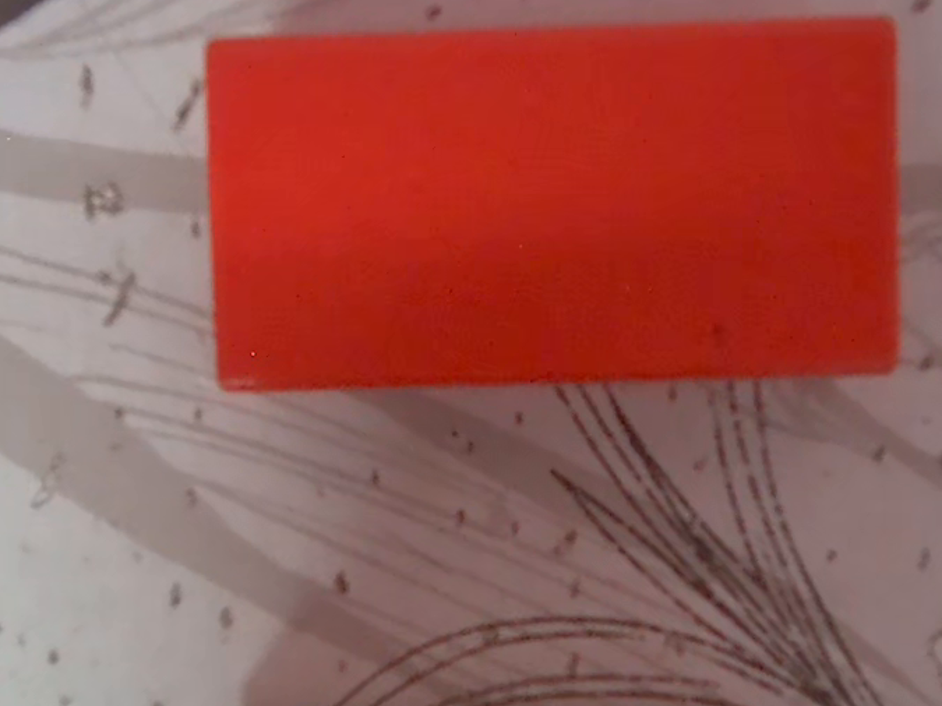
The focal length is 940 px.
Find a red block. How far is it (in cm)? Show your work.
Position in the image: (570, 204)
Endpoints: (213, 216), (896, 195)
Span in pixels = √((896 - 213)² + (216 - 195)²) = 683 px
True span ≈ 6.0 cm
Depth = focal length × true span / span in pixels = 940 × 6.0 / 683 = 8.3 cm
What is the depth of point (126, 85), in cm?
9.8
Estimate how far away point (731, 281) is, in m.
0.08
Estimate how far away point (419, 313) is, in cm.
8.3
